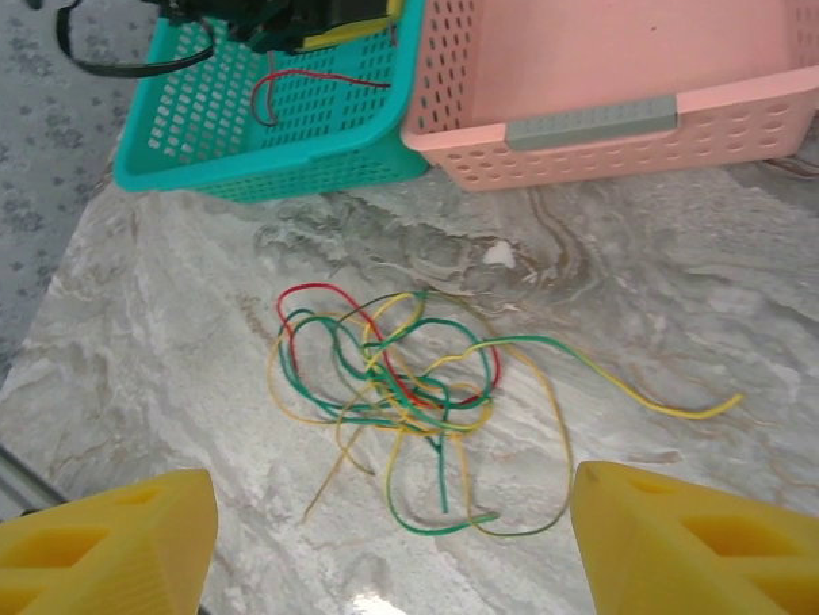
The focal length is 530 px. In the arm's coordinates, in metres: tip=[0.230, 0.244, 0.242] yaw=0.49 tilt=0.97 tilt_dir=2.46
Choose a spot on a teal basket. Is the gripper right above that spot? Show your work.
Teal basket: pixel (191, 137)
Going straight down, the gripper lands at: (604, 511)
Gap right in the picture ≈ -0.274 m
Gap up in the picture ≈ 0.302 m
Picture right, in the arm's axes = (cos(yaw), sin(yaw)) = (cos(0.49), sin(0.49)) = (0.882, 0.471)
Picture up, in the arm's axes = (-sin(yaw), cos(yaw)) = (-0.471, 0.882)
Move = gap right · picture right + gap up · picture up = -0.274 · (0.882, 0.471) + 0.302 · (-0.471, 0.882) = (-0.384, 0.137) m
Goal = tip + move = (0.230, 0.244) + (-0.384, 0.137) = (-0.154, 0.381) m
Length of the move = √((-0.384)² + 0.137²) = 0.408 m
Lined up (within 0.02 m)? 0.408 ≥ 0.02, so no
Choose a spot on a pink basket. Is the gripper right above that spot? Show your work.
Pink basket: pixel (562, 72)
Going straight down, the gripper lands at: (604, 511)
Gap right in the picture ≈ 0.023 m, ignoring height (the point only appears left of the landing spot because of the viewpoint)
Gap up in the picture ≈ 0.278 m
Picture right, in the arm's axes = (cos(yaw), sin(yaw)) = (cos(0.49), sin(0.49)) = (0.882, 0.471)
Picture up, in the arm's axes = (-sin(yaw), cos(yaw)) = (-0.471, 0.882)
Move = gap right · picture right + gap up · picture up = 0.023 · (0.882, 0.471) + 0.278 · (-0.471, 0.882) = (-0.111, 0.256) m
Goal = tip + move = (0.230, 0.244) + (-0.111, 0.256) = (0.119, 0.500) m
Length of the move = √((-0.111)² + 0.256²) = 0.279 m
Lined up (within 0.02 m)? 0.279 ≥ 0.02, so no
